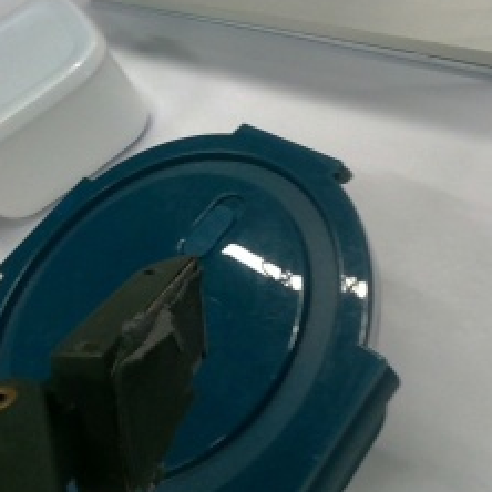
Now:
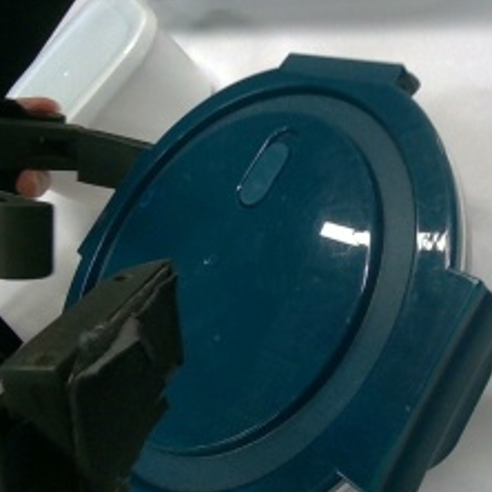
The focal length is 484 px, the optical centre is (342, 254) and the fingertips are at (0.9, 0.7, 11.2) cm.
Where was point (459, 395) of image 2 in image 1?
[355, 449]
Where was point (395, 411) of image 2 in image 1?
[305, 457]
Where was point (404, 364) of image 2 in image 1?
[316, 420]
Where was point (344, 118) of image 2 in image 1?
[286, 195]
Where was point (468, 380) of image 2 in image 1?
[363, 437]
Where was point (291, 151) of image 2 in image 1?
[236, 216]
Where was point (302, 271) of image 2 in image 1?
[237, 326]
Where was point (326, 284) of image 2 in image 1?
[258, 341]
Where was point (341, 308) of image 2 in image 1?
[268, 364]
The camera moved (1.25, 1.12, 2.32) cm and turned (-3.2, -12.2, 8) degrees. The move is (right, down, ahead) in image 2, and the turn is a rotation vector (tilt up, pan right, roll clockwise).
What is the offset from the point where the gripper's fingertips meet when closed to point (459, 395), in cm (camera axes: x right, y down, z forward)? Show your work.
Match in image 1: (355, 449)
Lens distortion: small
With the camera's turn undone = (355, 449) rotated by (3.2, 12.2, -8) degrees = (485, 413)
Shift in x = 485 − 459 = 26 px
Pixels from centre = 485 − 342 = 143 px
Depth = (focal length × move right − pixels from centre × move ahead) / shift = (484 × 1.25 − 143 × 2.32) / 26 = (605 − 331.76) / 26 = 273.24 / 26 = 10.5 cm
Right of the camera = (x − centre x) × depth / focal length = (459 − 342) × 10.5 / 484 = 2.5 cm
Down from the camera = (y − centre y) × depth / focal length = (395 − 254) × 10.5 / 484 = 3.1 cm
From the fingertips = (right, down, depth) − fingertips = (2.5, 3.1, 10.5) − (0.9, 0.7, 11.2) = (1.6, 2.4, -0.7) cm
If I closed now, would that point be between the fingertips? no
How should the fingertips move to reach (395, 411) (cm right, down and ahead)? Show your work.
Match in image 1: (305, 457)
Lens distortion: small
With the camera's turn undone = (305, 457) rotated by (3.2, 12.2, -8) degrees = (435, 424)
Shift in x = 435 − 395 = 40 px
Pixels from centre = 435 − 342 = 93 px
Depth = (focal length × move right − pixels from centre × move ahead) / shift = (484 × 1.25 − 93 × 2.32) / 40 = (605 − 215.76) / 40 = 389.24 / 40 = 9.7 cm
Right of the camera = (x − centre x) × depth / focal length = (395 − 342) × 9.7 / 484 = 1.1 cm
Down from the camera = (y − centre y) × depth / focal length = (411 − 254) × 9.7 / 484 = 3.1 cm
From the fingertips = (right, down, depth) − fingertips = (1.1, 3.1, 9.7) − (0.9, 0.7, 11.2) = (0.2, 2.4, -1.5) cm
If I closed now, would that point be between the fingertips? no
